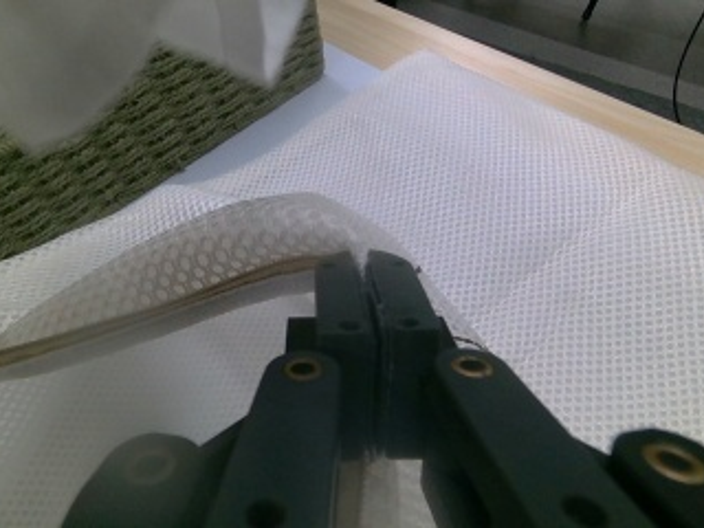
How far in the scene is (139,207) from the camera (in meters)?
0.304

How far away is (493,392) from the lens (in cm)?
6.6

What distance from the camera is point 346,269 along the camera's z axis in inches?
3.85

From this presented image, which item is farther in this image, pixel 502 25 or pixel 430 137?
pixel 502 25

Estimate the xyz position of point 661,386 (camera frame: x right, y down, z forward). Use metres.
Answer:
(0.130, 0.051, 0.210)

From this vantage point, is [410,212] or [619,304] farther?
[410,212]

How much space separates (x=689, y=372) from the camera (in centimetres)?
21.2

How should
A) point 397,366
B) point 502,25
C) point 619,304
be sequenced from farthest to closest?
point 502,25 > point 619,304 > point 397,366

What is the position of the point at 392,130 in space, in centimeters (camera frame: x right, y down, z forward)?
(2.6, -8.6, 31.3)

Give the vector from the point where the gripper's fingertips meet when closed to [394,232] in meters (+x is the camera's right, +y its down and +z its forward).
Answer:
(0.023, -0.024, 0.157)

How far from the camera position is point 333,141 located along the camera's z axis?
0.315 m

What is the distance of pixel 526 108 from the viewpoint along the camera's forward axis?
31.4cm

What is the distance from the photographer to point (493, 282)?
0.246 meters

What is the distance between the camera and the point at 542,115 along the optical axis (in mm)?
310

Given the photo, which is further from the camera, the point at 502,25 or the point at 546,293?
the point at 502,25

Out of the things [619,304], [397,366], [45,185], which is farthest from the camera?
[45,185]

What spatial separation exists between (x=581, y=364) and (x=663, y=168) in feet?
0.445

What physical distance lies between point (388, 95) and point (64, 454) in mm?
283

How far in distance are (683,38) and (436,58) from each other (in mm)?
1496

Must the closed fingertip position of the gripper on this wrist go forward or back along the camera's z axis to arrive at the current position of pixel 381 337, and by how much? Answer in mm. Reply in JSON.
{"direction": "back", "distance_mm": 33}

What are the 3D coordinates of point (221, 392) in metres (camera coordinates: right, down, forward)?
(-0.060, 0.059, 0.216)

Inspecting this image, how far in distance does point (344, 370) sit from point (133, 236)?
0.249m

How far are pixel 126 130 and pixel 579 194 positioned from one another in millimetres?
266

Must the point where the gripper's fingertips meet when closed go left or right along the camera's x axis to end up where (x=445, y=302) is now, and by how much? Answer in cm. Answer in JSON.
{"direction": "right", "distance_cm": 4.4}

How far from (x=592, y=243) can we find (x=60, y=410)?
0.266m

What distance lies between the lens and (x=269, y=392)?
0.065m

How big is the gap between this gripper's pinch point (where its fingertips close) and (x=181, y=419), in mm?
139
